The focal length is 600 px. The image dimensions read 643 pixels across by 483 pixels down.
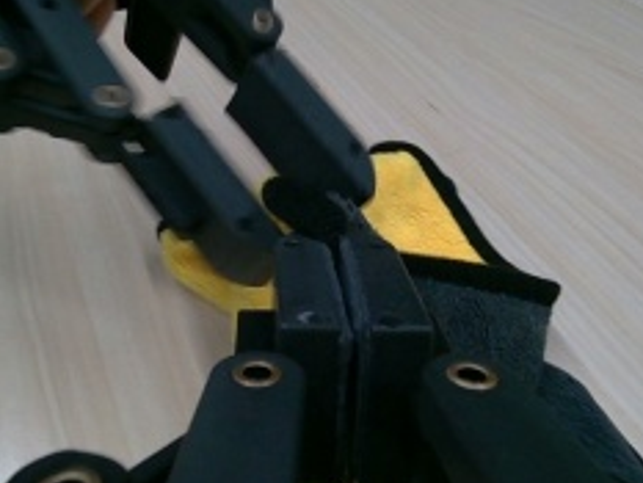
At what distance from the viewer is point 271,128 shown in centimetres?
14.7

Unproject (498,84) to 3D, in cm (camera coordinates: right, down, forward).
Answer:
(11.8, -10.6, 41.3)

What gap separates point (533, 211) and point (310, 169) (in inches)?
8.47

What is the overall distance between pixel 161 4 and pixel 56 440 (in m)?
0.17

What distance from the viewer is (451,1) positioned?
1.632 feet

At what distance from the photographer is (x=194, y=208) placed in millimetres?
127

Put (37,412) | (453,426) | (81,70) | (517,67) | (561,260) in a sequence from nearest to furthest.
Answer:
1. (453,426)
2. (81,70)
3. (37,412)
4. (561,260)
5. (517,67)

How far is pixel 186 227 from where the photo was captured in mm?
131

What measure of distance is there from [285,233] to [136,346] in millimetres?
148

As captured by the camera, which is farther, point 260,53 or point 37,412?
point 37,412

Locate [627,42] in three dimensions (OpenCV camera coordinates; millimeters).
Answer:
(225, -148, 461)

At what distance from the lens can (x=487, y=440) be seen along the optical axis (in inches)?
2.46

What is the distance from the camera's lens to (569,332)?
0.27m

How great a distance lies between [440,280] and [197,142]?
4.96 inches

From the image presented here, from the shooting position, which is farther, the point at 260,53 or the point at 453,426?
the point at 260,53

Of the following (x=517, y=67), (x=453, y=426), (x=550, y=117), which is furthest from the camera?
(x=517, y=67)

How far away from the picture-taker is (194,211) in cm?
12.7

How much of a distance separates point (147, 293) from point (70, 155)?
0.12 meters

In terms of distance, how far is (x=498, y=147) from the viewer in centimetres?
36.4

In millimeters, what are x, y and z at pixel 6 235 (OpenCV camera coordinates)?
(-161, -3, 294)

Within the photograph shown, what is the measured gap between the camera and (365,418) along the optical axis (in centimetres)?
7.9

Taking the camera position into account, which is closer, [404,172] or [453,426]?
[453,426]

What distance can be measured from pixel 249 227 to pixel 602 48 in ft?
1.37
